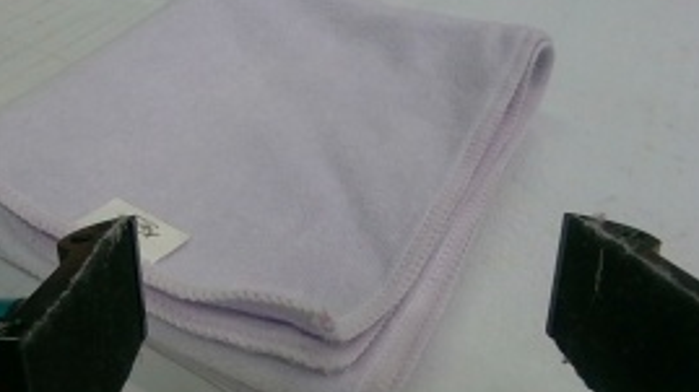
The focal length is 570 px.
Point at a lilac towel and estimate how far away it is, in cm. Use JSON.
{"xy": [297, 118], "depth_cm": 21.0}
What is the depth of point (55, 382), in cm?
7.0
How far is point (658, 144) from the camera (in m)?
0.239
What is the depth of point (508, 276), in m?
0.193
